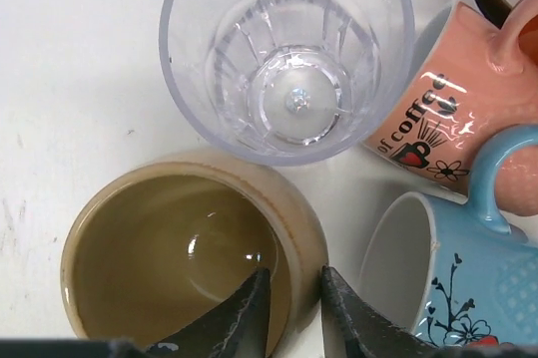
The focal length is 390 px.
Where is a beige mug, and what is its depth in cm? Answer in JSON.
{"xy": [167, 241], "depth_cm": 18.5}
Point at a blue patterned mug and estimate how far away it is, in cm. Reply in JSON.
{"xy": [457, 276], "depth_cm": 13.2}
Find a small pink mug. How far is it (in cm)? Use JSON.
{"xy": [474, 87], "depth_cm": 14.2}
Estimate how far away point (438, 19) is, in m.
0.159
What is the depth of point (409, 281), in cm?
14.9
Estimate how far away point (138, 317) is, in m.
0.167
